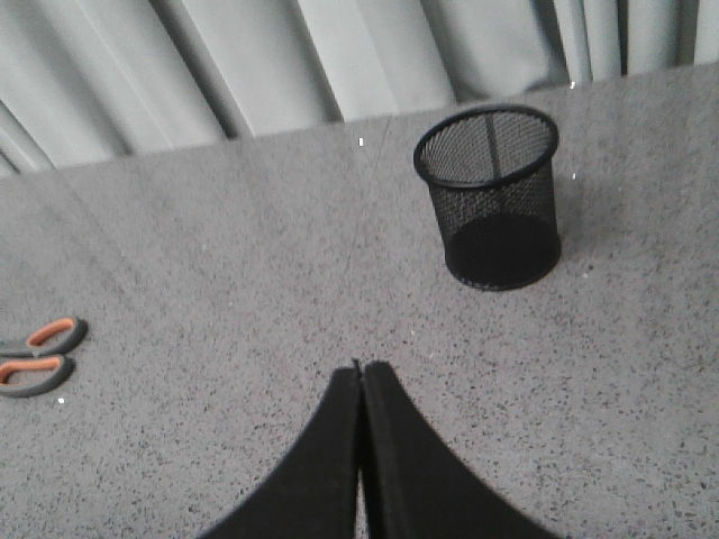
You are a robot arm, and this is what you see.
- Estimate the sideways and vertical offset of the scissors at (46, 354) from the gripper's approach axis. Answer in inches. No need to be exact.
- Left: 10 inches, then down: 7 inches.
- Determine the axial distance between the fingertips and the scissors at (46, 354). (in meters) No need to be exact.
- ~0.31 meters.
